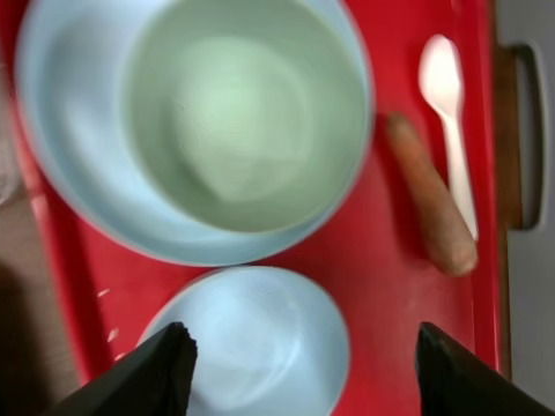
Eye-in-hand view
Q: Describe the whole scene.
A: A red tray holds several bowls in pale green and light blue, with the green one resting inside a larger blue one. To the right are a white spoon and a brown-orange, elongated object that looks like a carrot or sausage. Two dark gripper fingers show at the bottom edge of the photo.
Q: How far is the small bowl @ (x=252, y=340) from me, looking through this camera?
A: 246mm
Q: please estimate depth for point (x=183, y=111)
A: 221mm
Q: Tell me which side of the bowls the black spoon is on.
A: The spoon is white, and it's on the right.
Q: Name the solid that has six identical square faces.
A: A cube has six identical square faces.
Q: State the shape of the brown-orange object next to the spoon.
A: Long and roughly cylindrical
